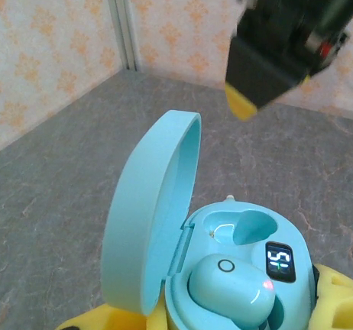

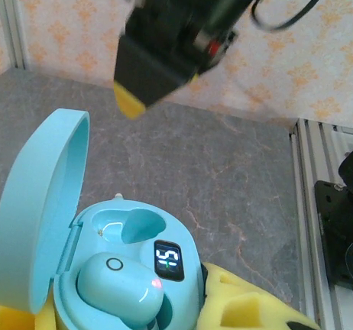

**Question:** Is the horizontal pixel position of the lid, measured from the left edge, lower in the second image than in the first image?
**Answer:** yes

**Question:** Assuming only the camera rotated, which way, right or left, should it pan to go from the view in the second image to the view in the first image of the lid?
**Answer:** left

